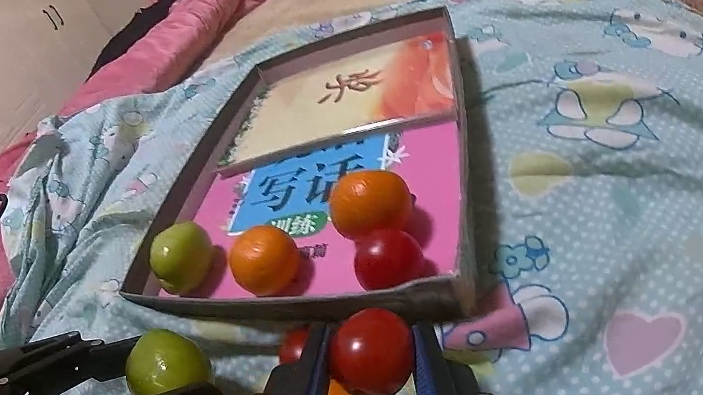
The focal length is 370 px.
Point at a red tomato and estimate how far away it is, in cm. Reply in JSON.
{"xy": [372, 349], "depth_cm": 10.5}
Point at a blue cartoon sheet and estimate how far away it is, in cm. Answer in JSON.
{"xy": [668, 221], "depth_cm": 14.6}
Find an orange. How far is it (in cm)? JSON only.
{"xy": [264, 257], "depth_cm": 18.2}
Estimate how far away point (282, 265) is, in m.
0.18
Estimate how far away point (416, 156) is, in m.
0.23
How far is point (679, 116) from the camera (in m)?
0.15
